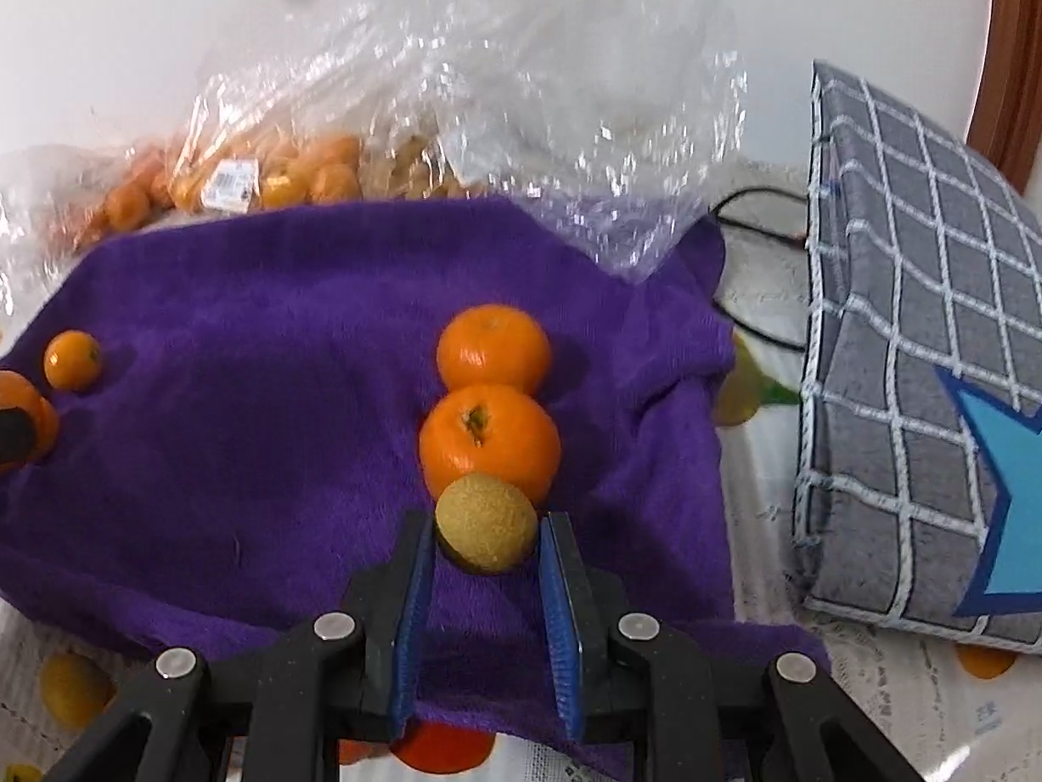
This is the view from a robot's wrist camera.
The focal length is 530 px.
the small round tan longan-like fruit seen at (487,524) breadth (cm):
2.4
